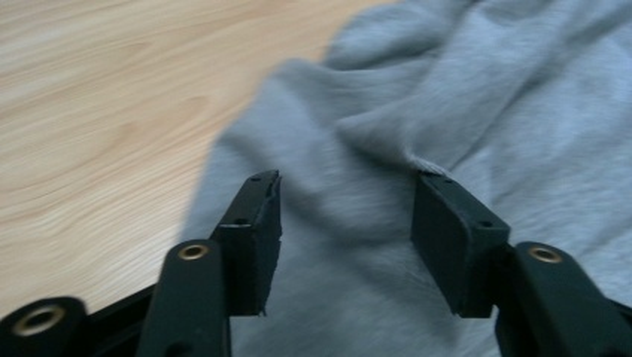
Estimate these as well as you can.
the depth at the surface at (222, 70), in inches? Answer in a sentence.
The surface at (222, 70) lies at roughly 7.9 in from the camera.
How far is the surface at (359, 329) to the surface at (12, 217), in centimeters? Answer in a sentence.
The straight-line distance between the surface at (359, 329) and the surface at (12, 217) is 17.4 cm.
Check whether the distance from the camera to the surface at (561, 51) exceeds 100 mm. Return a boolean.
true
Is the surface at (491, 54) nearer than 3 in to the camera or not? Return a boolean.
false
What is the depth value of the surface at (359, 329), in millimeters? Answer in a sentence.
From the lens, the surface at (359, 329) is about 114 mm away.
